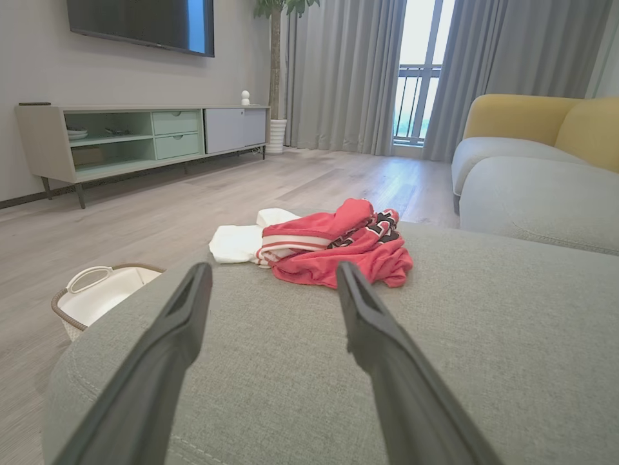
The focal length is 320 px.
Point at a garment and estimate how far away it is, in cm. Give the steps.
Location: (351, 234)
Endpoints: (261, 246), (404, 241)
Apparent span = √((404 - 261)² + (246 - 241)²) = 143 px
Physical span ≈ 15.9 cm
Depth = focal length × physical span / apparent span = 320 × 15.9 / 143 = 35.6 cm
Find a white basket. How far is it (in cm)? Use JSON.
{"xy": [81, 304], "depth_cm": 74.6}
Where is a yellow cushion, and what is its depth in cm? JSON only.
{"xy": [609, 124], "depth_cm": 149.2}
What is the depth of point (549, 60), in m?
2.711
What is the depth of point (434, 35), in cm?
316.6
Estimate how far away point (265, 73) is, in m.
3.416
